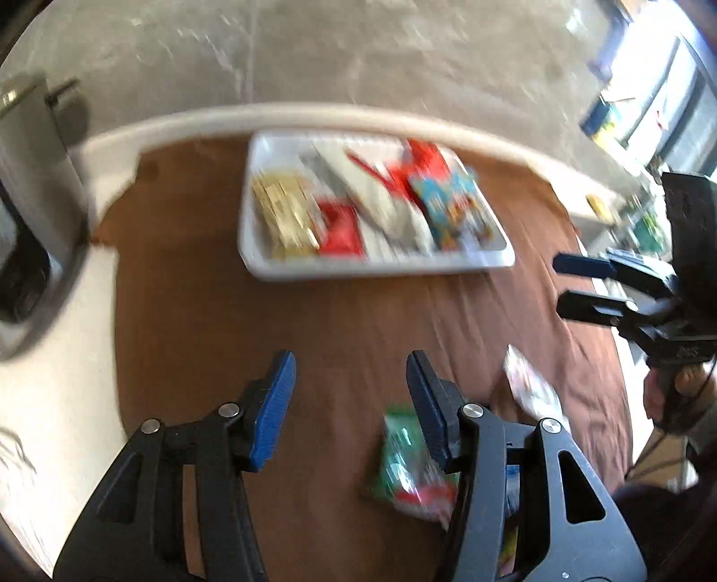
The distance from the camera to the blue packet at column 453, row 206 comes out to 10.1 inches.
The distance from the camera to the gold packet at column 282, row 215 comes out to 8.6 inches.
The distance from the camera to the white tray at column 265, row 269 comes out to 7.8 inches.
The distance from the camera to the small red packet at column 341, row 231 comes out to 9.6 inches.
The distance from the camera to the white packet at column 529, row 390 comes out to 8.2 inches.
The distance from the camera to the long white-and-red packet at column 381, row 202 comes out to 10.2 inches.
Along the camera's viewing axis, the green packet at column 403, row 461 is 6.7 inches out.
